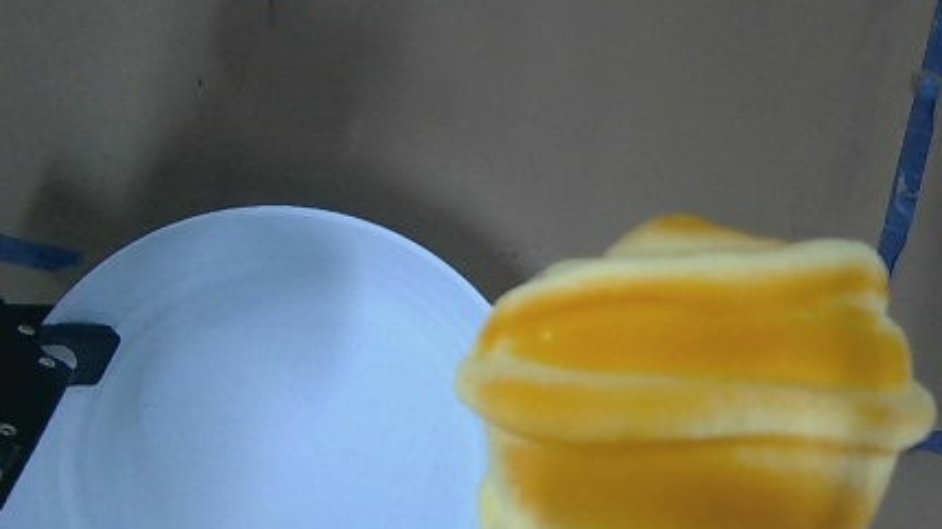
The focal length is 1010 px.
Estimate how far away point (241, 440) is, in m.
0.391
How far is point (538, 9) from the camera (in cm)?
37.2
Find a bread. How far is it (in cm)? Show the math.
Position in the image: (696, 438)
Edges: (481, 512), (889, 485)
Size in pixels = sqrt((889 - 481)**2 + (512 - 485)**2) = 409 px
Real size ~ 5.6 cm
Depth = focal length * real size / size in pixels = 1010 * 5.6 / 409 = 13.8 cm
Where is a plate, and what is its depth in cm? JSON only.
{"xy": [267, 482], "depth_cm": 39.3}
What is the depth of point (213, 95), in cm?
37.8
